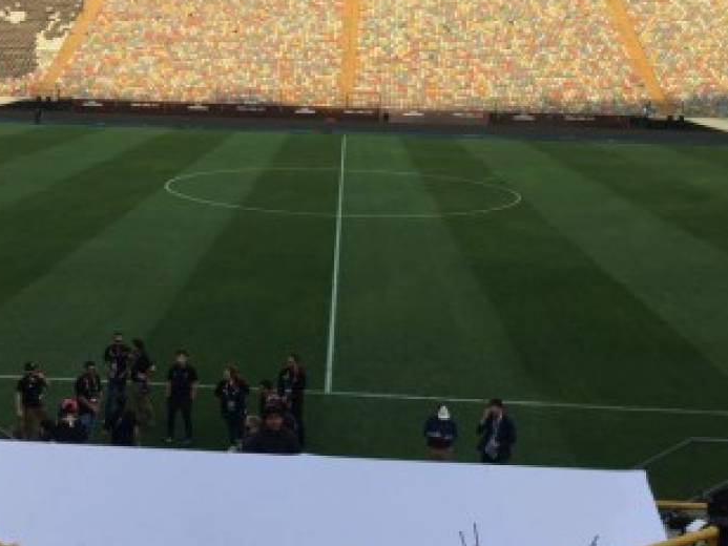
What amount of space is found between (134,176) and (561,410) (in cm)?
2502

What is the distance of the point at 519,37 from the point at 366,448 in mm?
63576

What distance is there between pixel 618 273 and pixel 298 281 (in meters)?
8.07

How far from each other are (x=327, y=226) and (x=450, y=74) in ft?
137

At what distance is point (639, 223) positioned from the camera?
3291 cm

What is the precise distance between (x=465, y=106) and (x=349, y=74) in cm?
859

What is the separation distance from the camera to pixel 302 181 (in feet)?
130

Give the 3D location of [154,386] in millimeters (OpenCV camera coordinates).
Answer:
(-3724, 2030, 18191)

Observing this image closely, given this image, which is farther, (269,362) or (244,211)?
(244,211)

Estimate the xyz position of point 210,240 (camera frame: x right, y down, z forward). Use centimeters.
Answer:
(-424, -89, 2842)

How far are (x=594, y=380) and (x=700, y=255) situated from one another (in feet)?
36.4

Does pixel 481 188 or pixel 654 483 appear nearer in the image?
pixel 654 483

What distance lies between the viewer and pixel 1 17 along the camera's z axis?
74346 mm

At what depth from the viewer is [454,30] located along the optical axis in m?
75.8

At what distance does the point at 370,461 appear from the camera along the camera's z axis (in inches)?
371

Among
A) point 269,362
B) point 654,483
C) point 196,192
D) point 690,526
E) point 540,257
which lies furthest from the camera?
point 196,192

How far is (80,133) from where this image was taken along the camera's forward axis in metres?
51.6

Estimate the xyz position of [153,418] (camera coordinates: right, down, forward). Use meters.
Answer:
(-3.48, 2.41, 16.90)

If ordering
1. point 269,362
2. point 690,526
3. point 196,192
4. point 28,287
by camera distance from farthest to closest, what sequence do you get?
point 196,192, point 28,287, point 269,362, point 690,526

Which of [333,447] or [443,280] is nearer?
[333,447]

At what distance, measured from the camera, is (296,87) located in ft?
224

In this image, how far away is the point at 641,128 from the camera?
59029mm

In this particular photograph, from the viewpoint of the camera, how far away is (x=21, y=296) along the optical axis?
22.4 m
